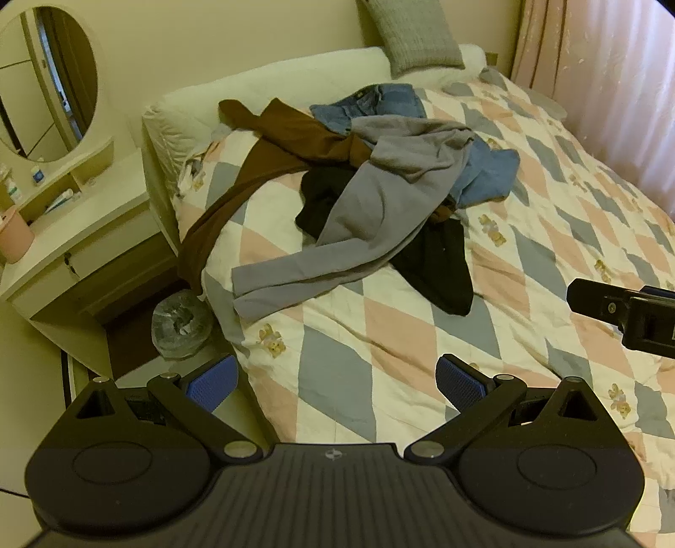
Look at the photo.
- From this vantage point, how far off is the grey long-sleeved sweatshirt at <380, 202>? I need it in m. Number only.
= 0.545
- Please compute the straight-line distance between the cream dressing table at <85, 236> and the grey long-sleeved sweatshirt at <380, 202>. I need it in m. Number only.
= 0.716
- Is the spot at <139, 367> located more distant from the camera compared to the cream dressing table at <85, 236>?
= Yes.
